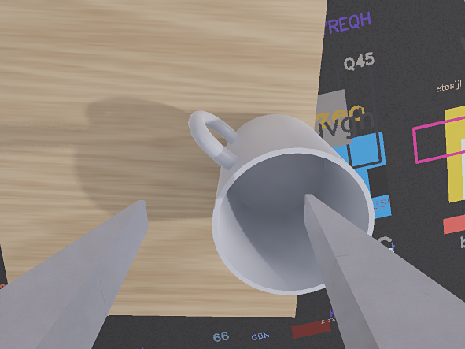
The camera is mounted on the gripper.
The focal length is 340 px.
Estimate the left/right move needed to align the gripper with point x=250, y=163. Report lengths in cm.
Right: 1.2 centimeters.

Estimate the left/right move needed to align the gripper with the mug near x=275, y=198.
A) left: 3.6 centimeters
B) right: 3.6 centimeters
B

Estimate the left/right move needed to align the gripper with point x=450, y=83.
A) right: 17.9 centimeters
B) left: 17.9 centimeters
A

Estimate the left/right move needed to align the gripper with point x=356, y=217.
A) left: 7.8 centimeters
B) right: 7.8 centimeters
B

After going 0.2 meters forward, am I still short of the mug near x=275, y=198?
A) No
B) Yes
A

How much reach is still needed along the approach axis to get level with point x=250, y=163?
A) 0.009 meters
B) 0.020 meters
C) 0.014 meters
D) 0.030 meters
D

